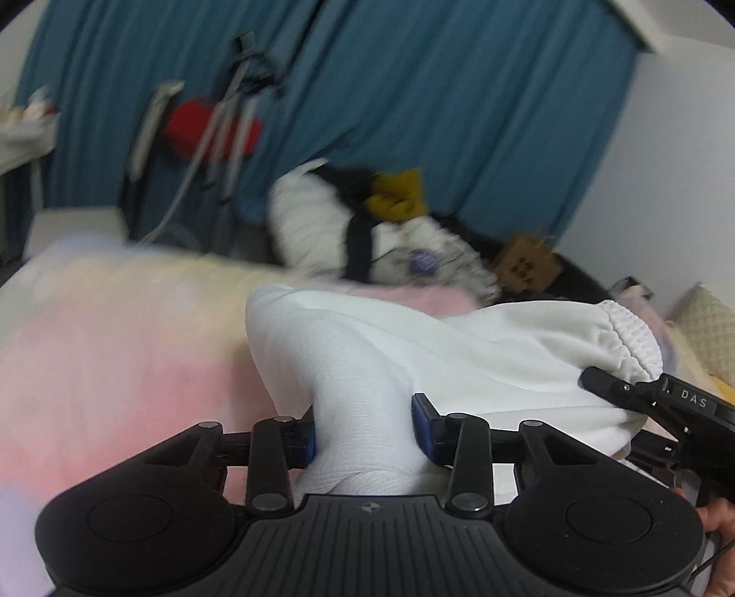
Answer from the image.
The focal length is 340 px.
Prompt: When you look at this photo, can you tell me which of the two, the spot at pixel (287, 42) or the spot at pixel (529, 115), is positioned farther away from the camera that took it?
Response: the spot at pixel (529, 115)

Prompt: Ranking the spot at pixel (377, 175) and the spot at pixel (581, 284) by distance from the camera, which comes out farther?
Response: the spot at pixel (581, 284)

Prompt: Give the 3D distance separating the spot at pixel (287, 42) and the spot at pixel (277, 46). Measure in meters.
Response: 0.05 metres

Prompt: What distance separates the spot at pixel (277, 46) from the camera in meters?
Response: 1.11 metres

